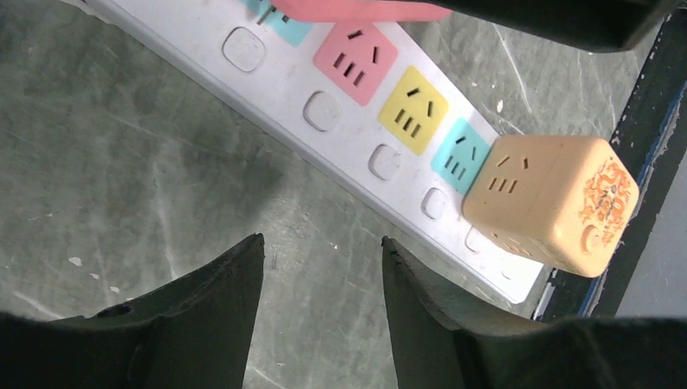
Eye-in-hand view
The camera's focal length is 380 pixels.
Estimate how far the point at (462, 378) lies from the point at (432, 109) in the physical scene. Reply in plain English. Measured point to point, the point at (432, 109) and the point at (462, 378) are 16.3 centimetres apart.
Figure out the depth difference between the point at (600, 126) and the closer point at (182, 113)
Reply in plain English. The distance from the camera to the point at (600, 126) exceeds that to the point at (182, 113) by 14.7 centimetres.
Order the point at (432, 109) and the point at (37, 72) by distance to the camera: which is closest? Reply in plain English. Of the point at (432, 109) and the point at (37, 72), the one in front from the camera's view is the point at (37, 72).
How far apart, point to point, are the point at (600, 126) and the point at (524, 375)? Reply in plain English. The point at (524, 375) lies at a distance from the point at (600, 126) of about 34.6 centimetres.
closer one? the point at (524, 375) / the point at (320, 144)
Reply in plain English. In the comparison between the point at (524, 375) and the point at (320, 144), the closer to the camera is the point at (524, 375).
